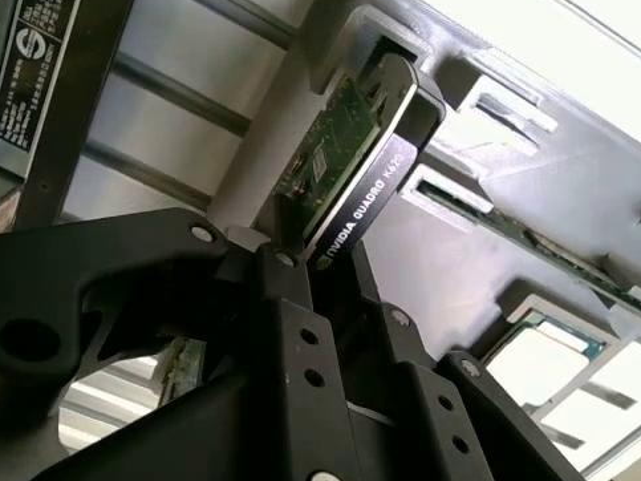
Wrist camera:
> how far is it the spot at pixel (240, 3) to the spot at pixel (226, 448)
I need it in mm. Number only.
171
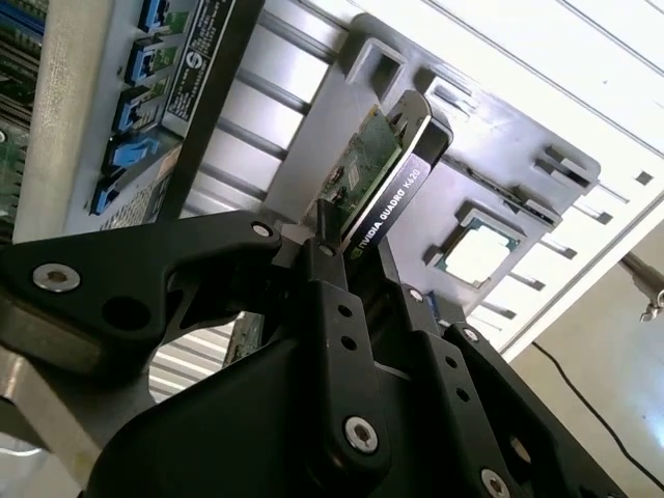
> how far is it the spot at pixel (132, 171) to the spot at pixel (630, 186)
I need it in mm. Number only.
361
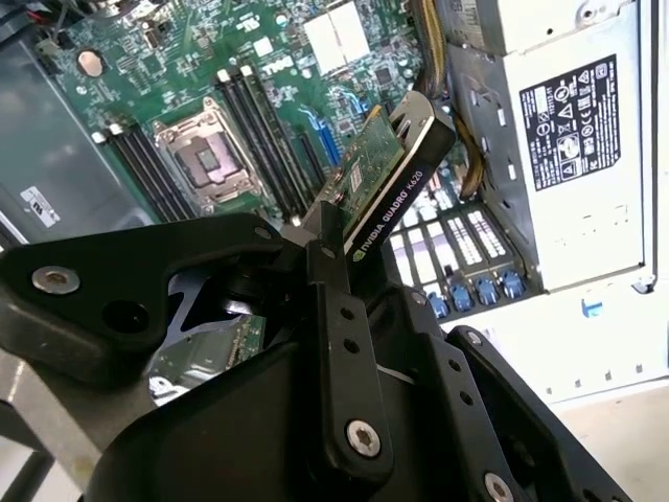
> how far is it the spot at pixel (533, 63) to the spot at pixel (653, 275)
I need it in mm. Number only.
177
